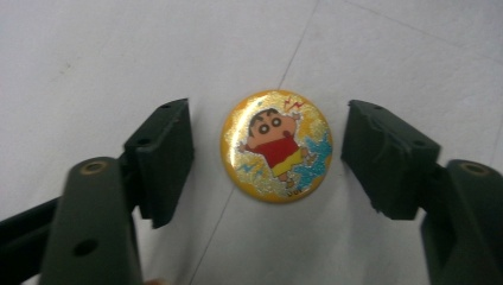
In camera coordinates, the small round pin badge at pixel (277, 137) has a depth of 10 cm.
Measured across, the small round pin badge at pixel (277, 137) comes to 4 cm.
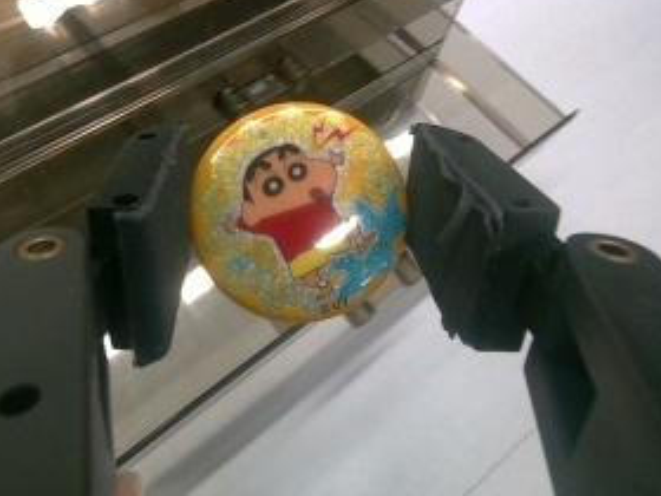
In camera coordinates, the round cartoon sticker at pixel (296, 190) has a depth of 9 cm.
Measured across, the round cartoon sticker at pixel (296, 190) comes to 4 cm.
